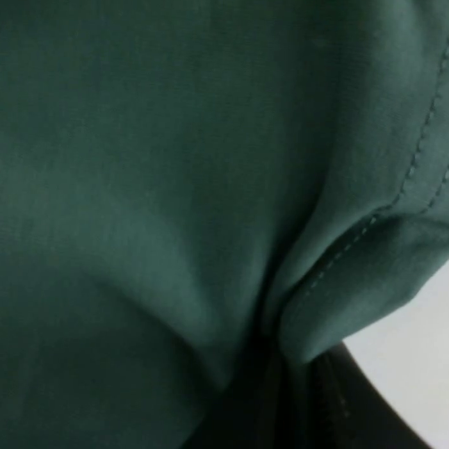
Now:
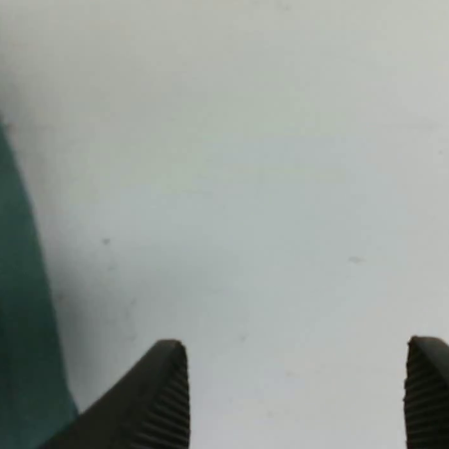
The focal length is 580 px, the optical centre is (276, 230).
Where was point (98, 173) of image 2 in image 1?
out of view
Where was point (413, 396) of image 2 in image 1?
on the gripper
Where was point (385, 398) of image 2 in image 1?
out of view
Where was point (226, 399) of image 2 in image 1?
out of view
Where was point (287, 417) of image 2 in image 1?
out of view
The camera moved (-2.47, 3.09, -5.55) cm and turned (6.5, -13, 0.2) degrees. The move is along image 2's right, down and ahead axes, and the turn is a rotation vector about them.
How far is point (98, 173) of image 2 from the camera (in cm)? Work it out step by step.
In image 1: out of view, so can't triangulate
Estimated depth ≈ 20.1 cm
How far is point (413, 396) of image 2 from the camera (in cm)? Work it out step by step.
In image 1: it moves with the camera, so can't triangulate
Estimated depth ≈ 11.1 cm
